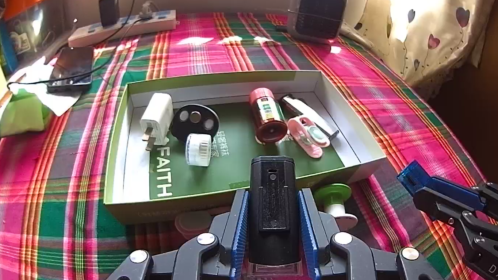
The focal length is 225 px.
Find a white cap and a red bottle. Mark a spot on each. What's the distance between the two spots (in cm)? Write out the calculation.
White cap: at (198, 149), depth ≈ 17.6 cm
Red bottle: at (268, 116), depth ≈ 21.0 cm
Gap across the image ≈ 6.3 cm
Depth gap = 21.0 - 17.6 = 3.4 cm
Distance = sqrt(gap across the image^2 + depth gap^2) = sqrt(6.3^2 + 3.4^2) = 7.2 cm
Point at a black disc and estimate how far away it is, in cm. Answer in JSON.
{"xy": [195, 119], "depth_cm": 20.0}
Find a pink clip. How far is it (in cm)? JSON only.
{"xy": [304, 138], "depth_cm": 23.3}
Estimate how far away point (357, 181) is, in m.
0.217
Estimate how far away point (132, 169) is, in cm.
17.5
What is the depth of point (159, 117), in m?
0.183
